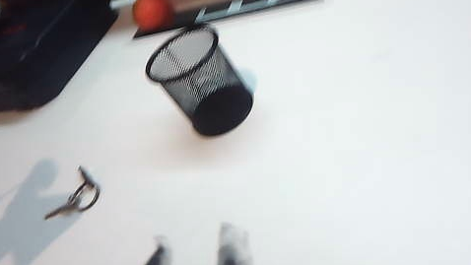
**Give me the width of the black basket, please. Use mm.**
~72 mm

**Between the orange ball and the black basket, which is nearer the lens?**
The black basket

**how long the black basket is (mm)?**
~127 mm

